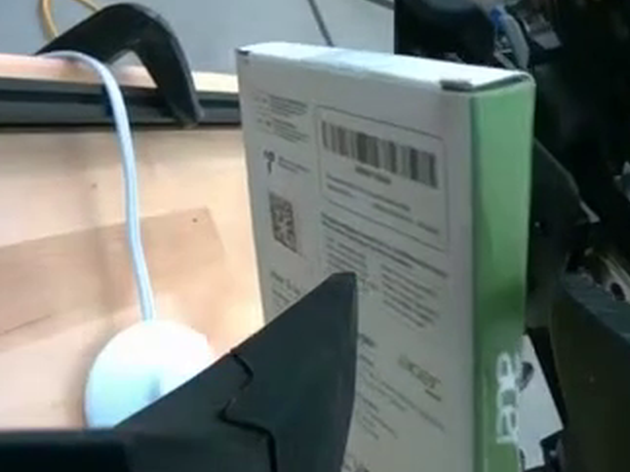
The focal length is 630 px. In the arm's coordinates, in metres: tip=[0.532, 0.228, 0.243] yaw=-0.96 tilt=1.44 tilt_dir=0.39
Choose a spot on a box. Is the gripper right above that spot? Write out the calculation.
Box: at (387, 137)
Spot straight below the gripper: (411, 322)
Gap right in the image ≈ -0.027 m
Gap up in the image ≈ 0.015 m
Image right, in the arm's axes = (cos(yaw), sin(yaw)) = (cos(-0.96), sin(-0.96)) = (0.574, -0.819)
Image up, in the arm's axes = (-sin(yaw), cos(yaw)) = (0.819, 0.574)
Move = gap right × image right + gap up × image up = -0.027 × (0.574, -0.819) + 0.015 × (0.819, 0.574) = (-0.003, 0.031) m
Target = tip + move = (0.532, 0.228) + (-0.003, 0.031) = (0.529, 0.259) m
Distance to move = √((-0.003)² + 0.031²) = 0.031 m
Lined up (within 0.02 m)? 0.031 ≥ 0.02, so no
